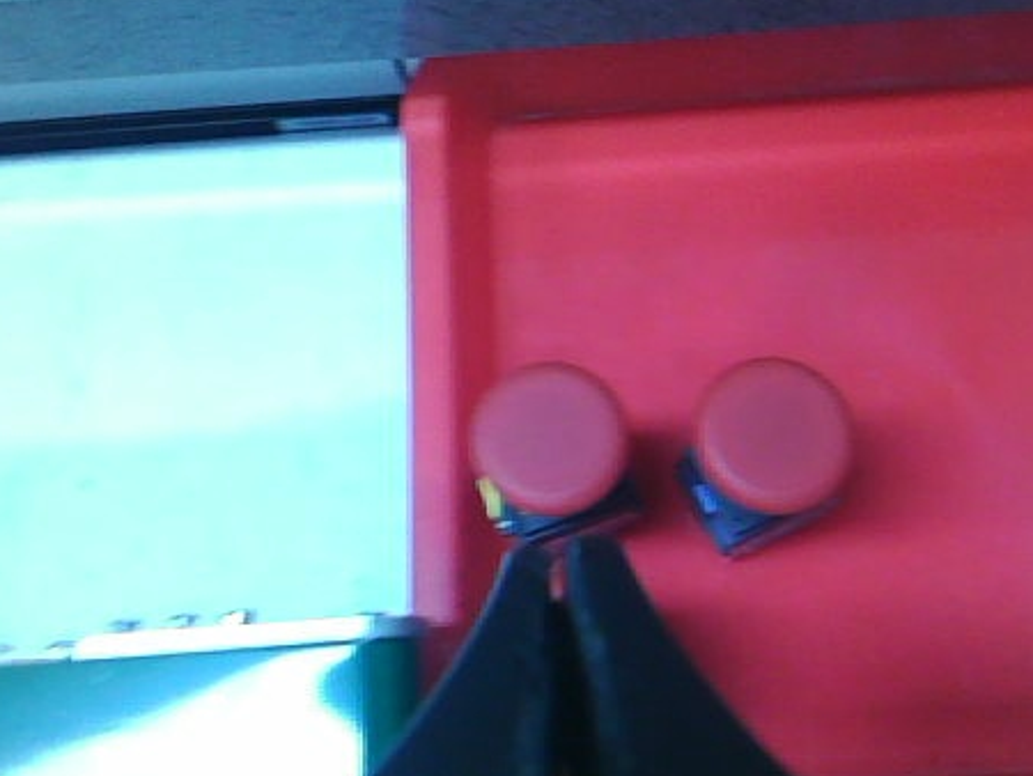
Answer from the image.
Q1. Identify the one closer to the camera: the red tray or the round red button located at <549, 437>.
A1. Between the red tray and the round red button located at <549, 437>, the one more in the foreground is the round red button.

Q2. What does the round red button located at <549, 437> measure across, in centimetres? No need to be exact.
A2. Measured across, the round red button located at <549, 437> comes to 4 centimetres.

